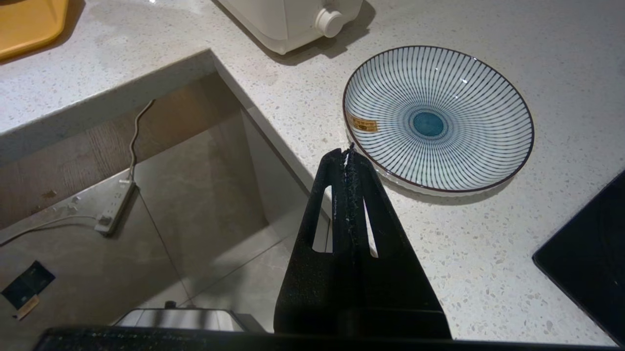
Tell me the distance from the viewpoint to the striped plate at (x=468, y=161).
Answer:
29.9 centimetres
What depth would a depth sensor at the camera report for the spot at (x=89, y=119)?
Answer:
36.4 centimetres
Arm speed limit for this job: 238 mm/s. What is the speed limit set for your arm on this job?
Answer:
238 mm/s
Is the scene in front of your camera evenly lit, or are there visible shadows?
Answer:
Visible shadows
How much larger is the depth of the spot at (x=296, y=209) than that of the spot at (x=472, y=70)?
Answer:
28.5 centimetres
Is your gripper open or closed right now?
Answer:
Closed
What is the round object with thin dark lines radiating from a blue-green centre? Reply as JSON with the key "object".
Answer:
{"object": "plate"}
